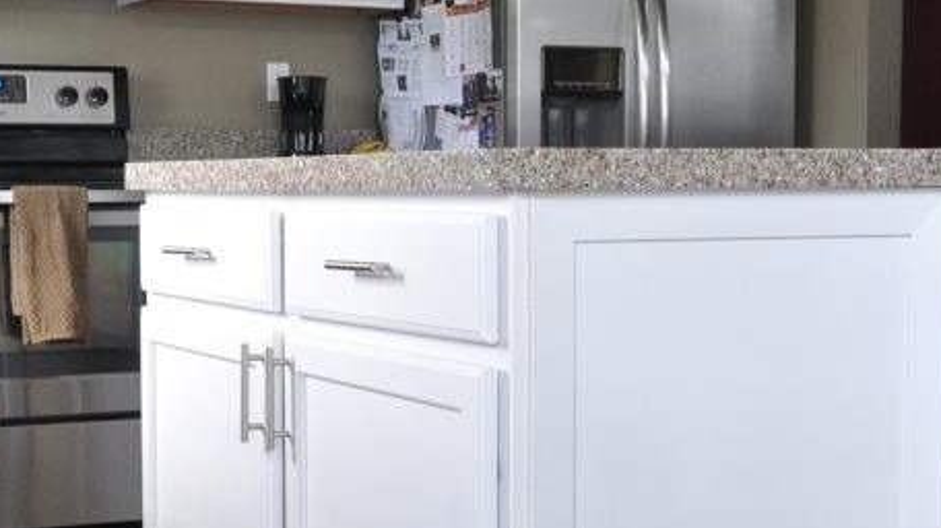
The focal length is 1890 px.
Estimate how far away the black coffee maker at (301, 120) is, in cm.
509.0
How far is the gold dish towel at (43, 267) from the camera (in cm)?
443.4
